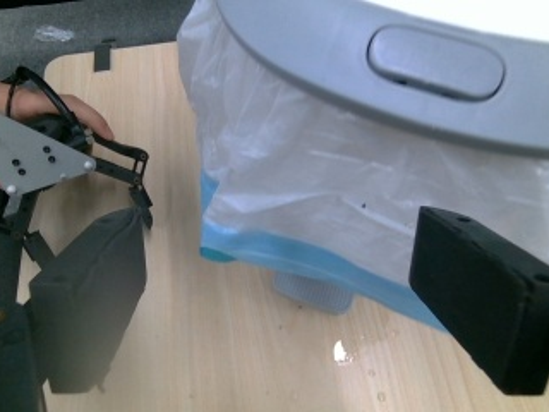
Guess how far point (491, 79) is from the lens. [cm] A rough figure will do.
=> 12 cm
Checking: how far is point (518, 285) from my camera right now in cm? A rough figure will do.
=> 7 cm
For this image, determine the depth of point (460, 309). [cm] A rough figure will do.
=> 8 cm
What depth would a depth sensor at the camera report for point (546, 86) in cm? A rough figure will do.
=> 12 cm
depth of point (177, 330)
[cm] A rough figure will do.
=> 32 cm
How much distance separates the camera from point (326, 105) in cm? A rough figure will do.
=> 13 cm
Estimate the camera's range to point (227, 345). [cm] A rough figure will do.
=> 31 cm
How long would a straight line from point (177, 330) to point (326, 105) be in cm? A rough figure will do.
=> 26 cm
